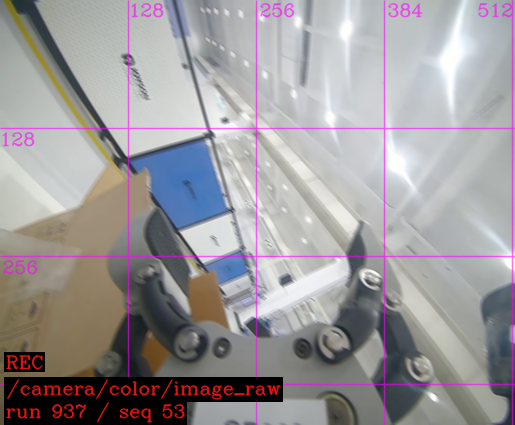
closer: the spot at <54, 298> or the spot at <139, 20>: The spot at <54, 298>
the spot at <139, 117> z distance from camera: 2.0 m
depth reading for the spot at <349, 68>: 5.8 m
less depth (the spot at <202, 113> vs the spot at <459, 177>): The spot at <202, 113>
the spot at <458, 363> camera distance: 4.6 m
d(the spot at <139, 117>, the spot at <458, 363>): 8.9 m
